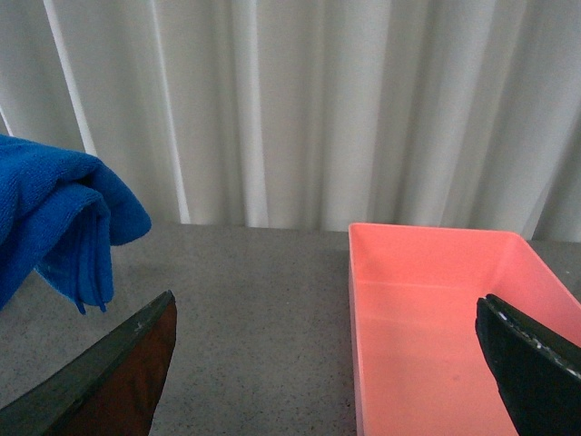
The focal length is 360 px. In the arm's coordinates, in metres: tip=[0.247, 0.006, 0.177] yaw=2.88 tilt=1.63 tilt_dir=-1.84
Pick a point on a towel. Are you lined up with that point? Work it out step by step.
Towel: pixel (67, 208)
Spot straight below the gripper: below the image
Offset right in the image ≈ -0.172 m
Offset up in the image ≈ 0.159 m
Image right, in the arm's axes = (cos(yaw), sin(yaw)) = (cos(2.88), sin(2.88)) = (-0.966, 0.259)
Image up, in the arm's axes = (-sin(yaw), cos(yaw)) = (-0.259, -0.966)
Move = offset right * image right + offset up * image up = -0.172 * (-0.966, 0.259) + 0.159 * (-0.259, -0.966) = (0.125, -0.198) m
Goal = tip + move = (0.247, 0.006) + (0.125, -0.198) = (0.372, -0.192) m
Length of the move = sqrt(0.125^2 + (-0.198)^2) = 0.234 m
Lined up (within 0.02 m)? 0.234 >= 0.02, so no
